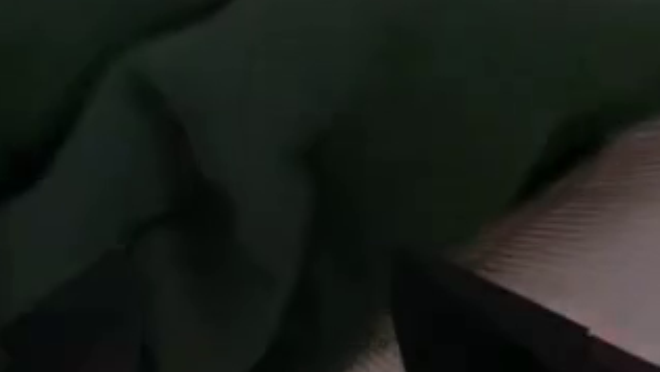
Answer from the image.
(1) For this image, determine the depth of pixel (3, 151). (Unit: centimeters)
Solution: 19.9 centimeters.
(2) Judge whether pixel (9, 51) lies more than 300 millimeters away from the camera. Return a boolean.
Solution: False
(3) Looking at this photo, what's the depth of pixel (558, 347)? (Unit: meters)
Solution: 0.077 meters.
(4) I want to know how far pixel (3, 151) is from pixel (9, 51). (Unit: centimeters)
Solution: 3.2 centimeters.
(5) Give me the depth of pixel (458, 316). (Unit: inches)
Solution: 3.4 inches.
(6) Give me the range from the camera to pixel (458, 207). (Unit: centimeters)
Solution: 23.5 centimeters.
